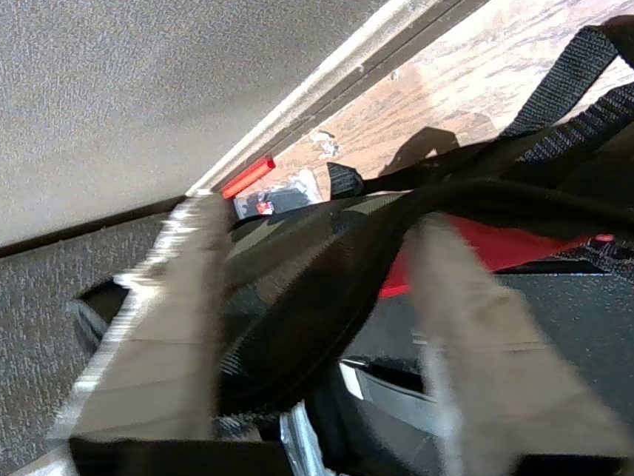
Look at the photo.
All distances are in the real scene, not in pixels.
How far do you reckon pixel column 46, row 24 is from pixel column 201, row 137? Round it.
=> 26 cm
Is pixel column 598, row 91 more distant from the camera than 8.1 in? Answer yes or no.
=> yes
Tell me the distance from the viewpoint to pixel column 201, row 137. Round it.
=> 46 cm
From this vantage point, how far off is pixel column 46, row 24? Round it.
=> 20 cm
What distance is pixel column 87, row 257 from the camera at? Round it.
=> 63 cm
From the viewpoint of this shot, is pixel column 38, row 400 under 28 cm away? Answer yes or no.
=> no
